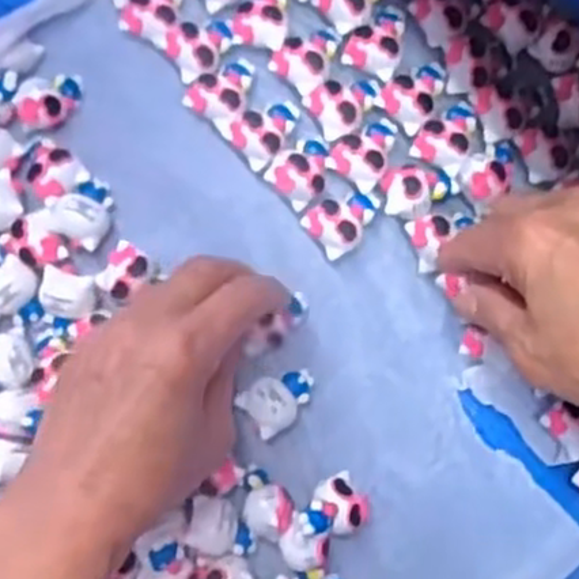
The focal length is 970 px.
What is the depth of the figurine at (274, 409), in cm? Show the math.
Edges: (251, 419), (310, 374)
Real size ~ 3.4 cm
Apparent size = sqrt((310 - 251)**2 + (419 - 374)**2) = 74 px
Distance = focal length * real size / apparent size = 970 * 3.4 / 74 = 44.6 cm
